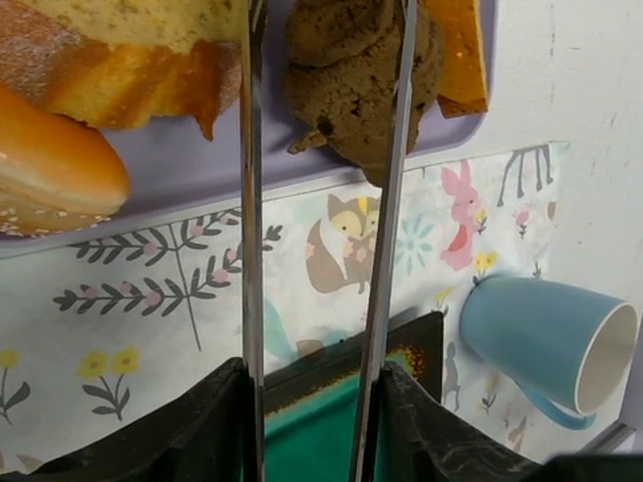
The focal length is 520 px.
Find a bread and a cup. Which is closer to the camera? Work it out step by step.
Bread: pixel (5, 167), depth ≈ 14.6 cm
Cup: pixel (562, 340), depth ≈ 33.7 cm
Depths: 14.6 < 33.7
Closer: bread
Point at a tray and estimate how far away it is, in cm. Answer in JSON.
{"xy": [180, 171], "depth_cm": 23.0}
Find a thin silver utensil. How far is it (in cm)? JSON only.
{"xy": [361, 474], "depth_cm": 13.3}
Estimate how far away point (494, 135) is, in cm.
35.9
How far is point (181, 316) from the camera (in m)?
0.255
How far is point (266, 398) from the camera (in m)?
0.283
